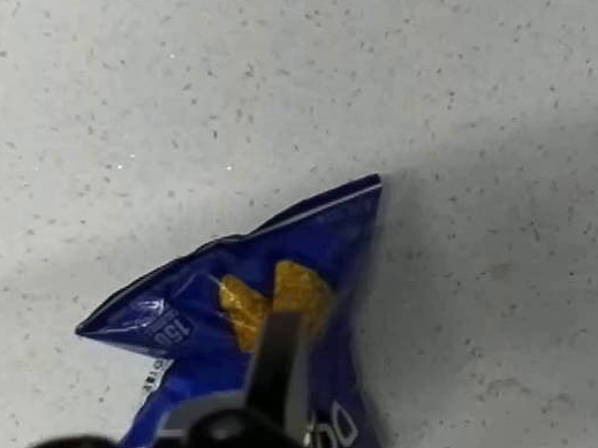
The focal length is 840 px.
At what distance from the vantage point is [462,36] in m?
0.36

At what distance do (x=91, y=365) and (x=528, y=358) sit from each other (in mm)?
208

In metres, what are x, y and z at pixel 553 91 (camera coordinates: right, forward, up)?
(0.114, 0.369, 0.059)

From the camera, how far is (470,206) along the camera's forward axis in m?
0.38

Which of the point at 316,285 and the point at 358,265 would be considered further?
the point at 358,265

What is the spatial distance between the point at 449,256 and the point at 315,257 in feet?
0.27

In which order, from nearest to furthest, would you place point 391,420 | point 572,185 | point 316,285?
1. point 316,285
2. point 572,185
3. point 391,420

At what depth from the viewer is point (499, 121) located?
1.220 ft

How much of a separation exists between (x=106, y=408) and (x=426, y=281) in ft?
0.53

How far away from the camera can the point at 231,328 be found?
1.067 feet

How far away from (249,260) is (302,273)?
0.02m

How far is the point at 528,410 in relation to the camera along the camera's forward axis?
0.41 m

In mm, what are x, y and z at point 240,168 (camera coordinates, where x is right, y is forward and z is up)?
(-25, 374, 24)

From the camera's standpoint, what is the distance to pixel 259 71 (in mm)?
363

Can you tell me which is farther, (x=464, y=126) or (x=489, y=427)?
(x=489, y=427)

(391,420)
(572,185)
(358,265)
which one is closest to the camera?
(358,265)

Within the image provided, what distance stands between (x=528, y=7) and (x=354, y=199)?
0.11 metres

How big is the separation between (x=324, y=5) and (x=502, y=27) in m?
0.08

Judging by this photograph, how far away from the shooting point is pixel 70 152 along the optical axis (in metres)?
0.37

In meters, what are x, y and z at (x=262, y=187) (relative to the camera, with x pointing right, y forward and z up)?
(-0.016, 0.376, 0.016)

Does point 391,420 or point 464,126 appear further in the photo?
point 391,420

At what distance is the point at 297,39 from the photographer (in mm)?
360

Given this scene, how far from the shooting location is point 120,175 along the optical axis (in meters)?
0.37
